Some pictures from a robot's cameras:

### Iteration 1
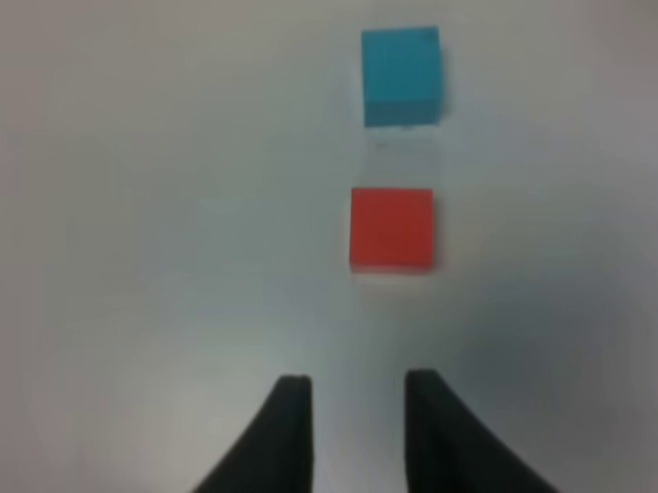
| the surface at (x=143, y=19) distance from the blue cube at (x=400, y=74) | 17 centimeters |
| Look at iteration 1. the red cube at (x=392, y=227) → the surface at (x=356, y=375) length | 9 centimeters |

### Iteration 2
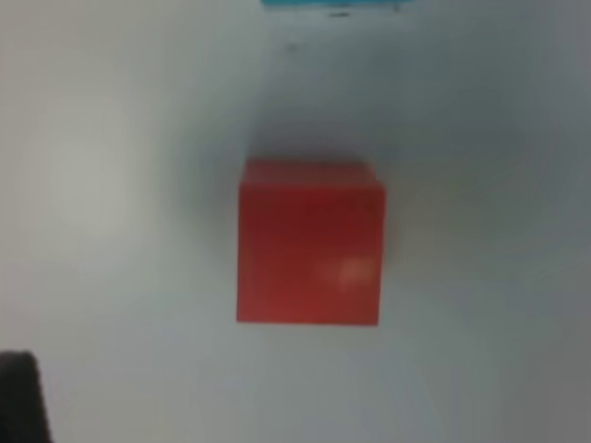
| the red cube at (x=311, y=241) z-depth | 20 centimeters |
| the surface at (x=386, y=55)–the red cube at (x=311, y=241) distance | 7 centimeters |

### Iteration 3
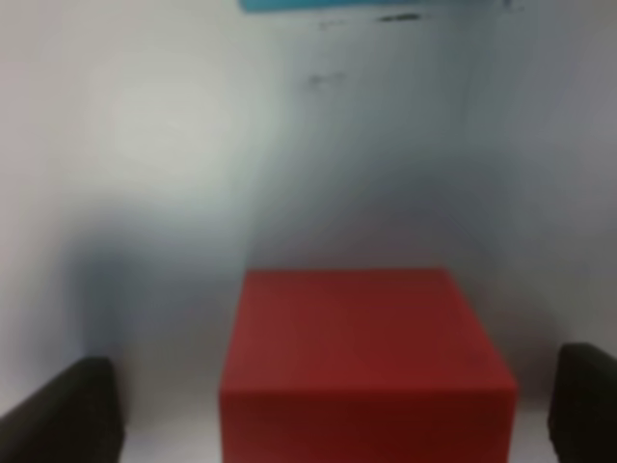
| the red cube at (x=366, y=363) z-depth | 9 centimeters |

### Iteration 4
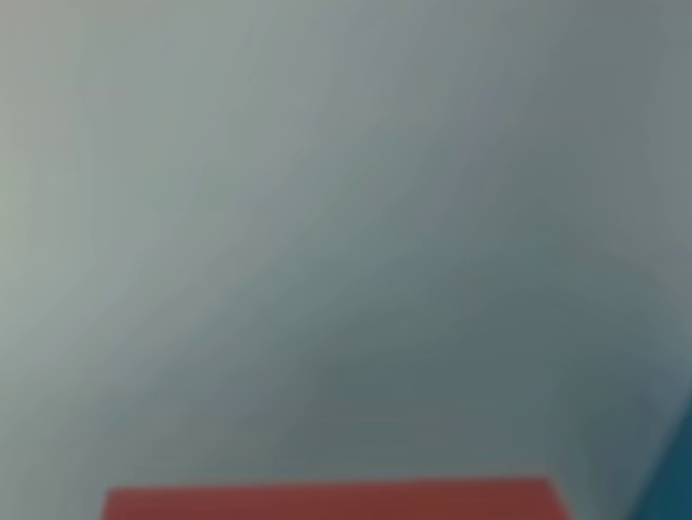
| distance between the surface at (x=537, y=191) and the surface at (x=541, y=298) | 2 centimeters |
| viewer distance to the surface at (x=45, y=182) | 21 centimeters |
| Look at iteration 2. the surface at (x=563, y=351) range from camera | 25 centimeters |

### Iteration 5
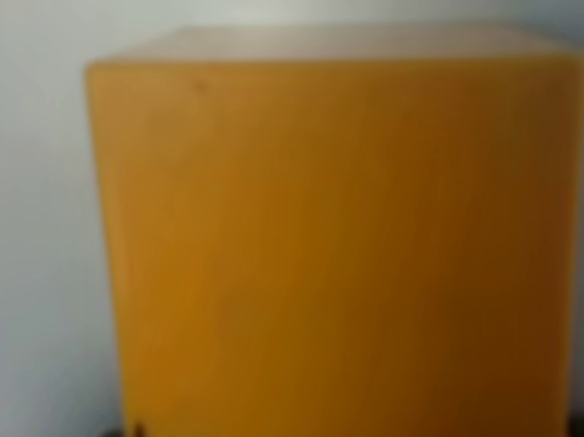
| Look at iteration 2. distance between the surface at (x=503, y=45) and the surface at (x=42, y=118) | 15 centimeters |
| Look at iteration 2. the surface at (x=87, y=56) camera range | 22 centimeters |
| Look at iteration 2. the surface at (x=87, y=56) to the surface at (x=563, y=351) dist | 19 centimeters |
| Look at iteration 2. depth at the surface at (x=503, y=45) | 23 centimeters |
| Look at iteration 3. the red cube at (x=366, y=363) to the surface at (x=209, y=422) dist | 6 centimeters |
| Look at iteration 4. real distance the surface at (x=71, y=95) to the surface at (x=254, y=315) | 5 centimeters |
